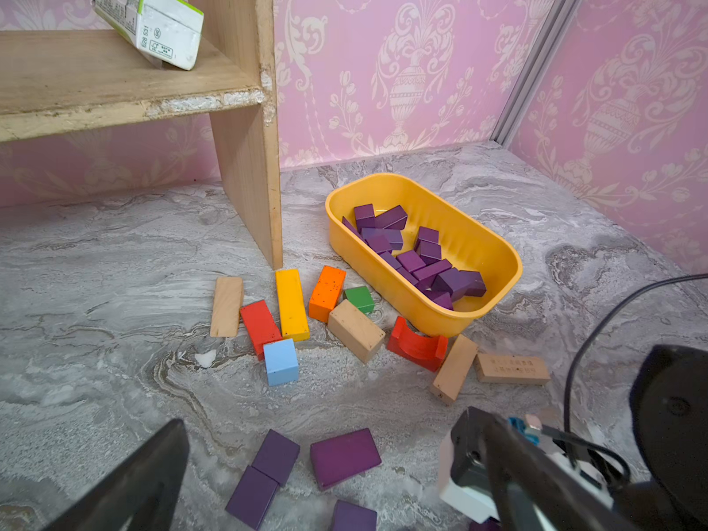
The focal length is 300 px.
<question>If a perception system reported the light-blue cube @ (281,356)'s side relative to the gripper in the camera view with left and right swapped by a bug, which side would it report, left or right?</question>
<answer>right</answer>
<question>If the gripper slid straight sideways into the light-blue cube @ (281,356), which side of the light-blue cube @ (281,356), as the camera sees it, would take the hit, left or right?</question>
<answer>right</answer>
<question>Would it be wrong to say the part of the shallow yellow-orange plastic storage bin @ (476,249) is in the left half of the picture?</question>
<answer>yes</answer>
